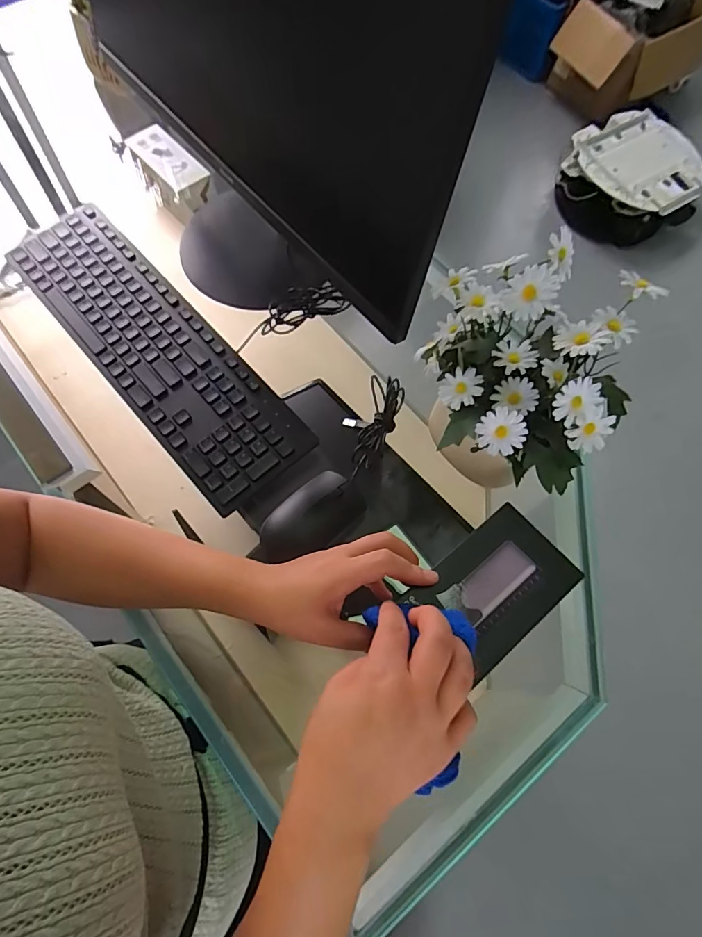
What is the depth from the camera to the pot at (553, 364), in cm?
37.5
